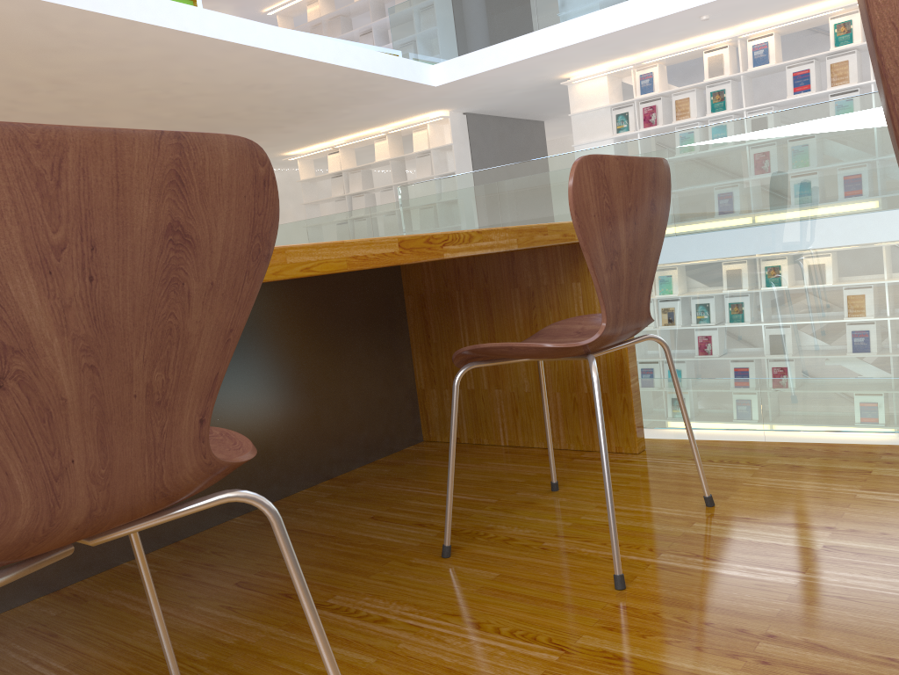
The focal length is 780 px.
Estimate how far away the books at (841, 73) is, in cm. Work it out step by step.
Edges: (839, 61), (839, 85)
Real size ≈ 21.5 cm
Apparent size = 85 - 61 = 24 px
Distance from the camera = focal length · real size / apparent size = 780 · 21.5 / 24 = 698.8 cm
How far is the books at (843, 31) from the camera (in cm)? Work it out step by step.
Edges: (843, 21), (843, 45)
Real size ≈ 21.5 cm
Apparent size = 45 - 21 = 24 px
Distance from the camera = focal length · real size / apparent size = 780 · 21.5 / 24 = 698.8 cm
